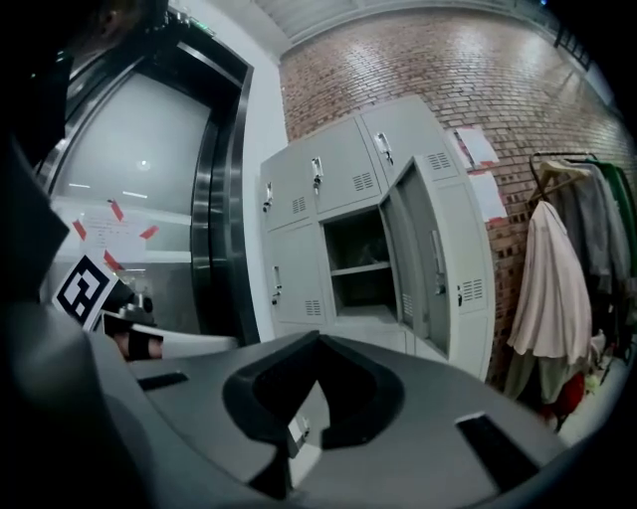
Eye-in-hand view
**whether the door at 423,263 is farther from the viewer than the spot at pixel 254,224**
No

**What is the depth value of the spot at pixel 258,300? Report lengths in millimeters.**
I'd say 659 mm.

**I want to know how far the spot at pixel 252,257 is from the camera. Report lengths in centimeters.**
The spot at pixel 252,257 sits about 69.2 cm away.

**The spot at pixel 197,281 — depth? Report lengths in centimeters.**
About 59.1 cm.

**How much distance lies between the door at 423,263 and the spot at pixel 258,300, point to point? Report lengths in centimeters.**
My estimate is 66.5 cm.

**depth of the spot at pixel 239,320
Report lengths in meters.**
That's 0.551 m.

